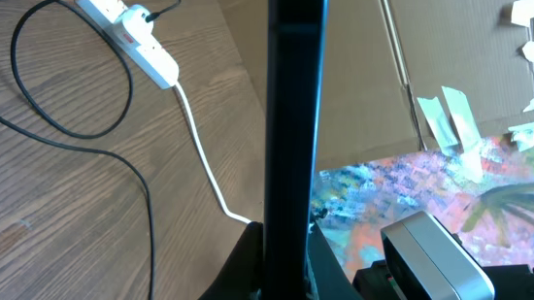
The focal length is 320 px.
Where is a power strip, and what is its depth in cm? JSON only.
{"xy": [118, 18], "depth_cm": 48.6}
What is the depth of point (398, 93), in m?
0.931
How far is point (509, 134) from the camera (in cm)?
91.1
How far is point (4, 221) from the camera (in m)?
0.318
